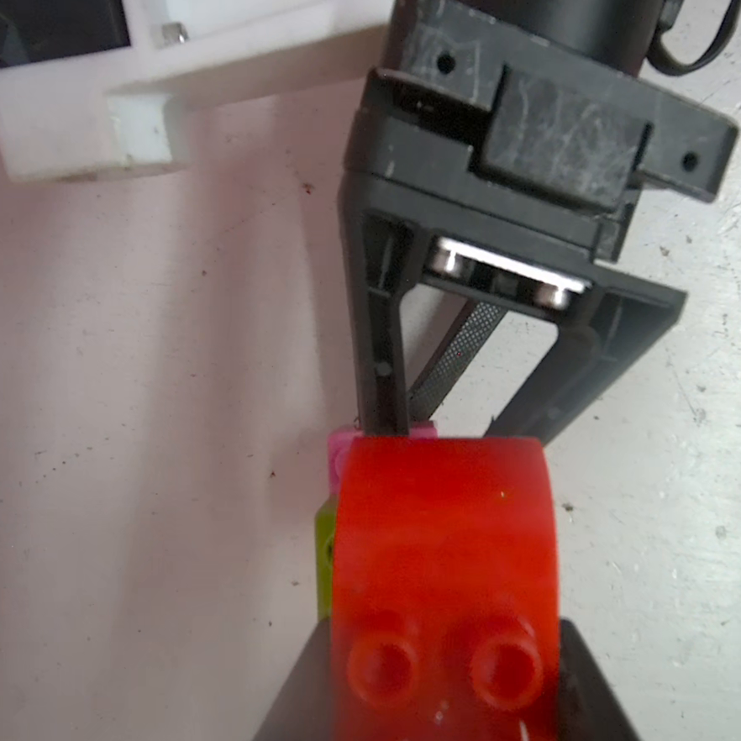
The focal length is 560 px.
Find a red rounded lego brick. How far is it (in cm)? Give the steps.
Location: (444, 561)
Edges: (329, 634), (560, 635)
Apparent size = √((560 - 329)² + (635 - 634)²) = 231 px
Real size ≈ 3.0 cm
Depth = focal length · real size / apparent size = 560 · 3.0 / 231 = 7.3 cm
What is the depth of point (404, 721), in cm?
7.3
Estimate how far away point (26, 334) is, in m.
0.198
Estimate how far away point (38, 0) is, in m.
0.105
